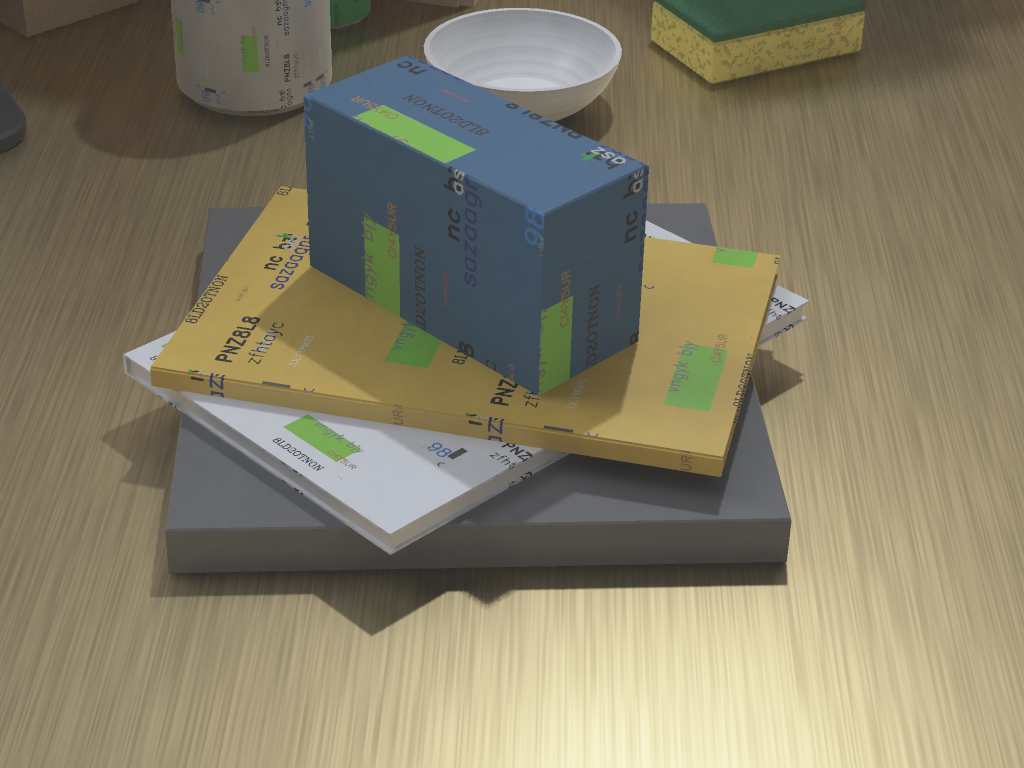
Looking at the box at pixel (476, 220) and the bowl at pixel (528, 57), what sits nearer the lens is the box.
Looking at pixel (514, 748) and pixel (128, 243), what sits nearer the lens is pixel (514, 748).
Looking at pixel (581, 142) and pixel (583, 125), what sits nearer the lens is pixel (581, 142).
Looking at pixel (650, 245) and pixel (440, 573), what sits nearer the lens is pixel (440, 573).
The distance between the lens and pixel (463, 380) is 33.7 inches.
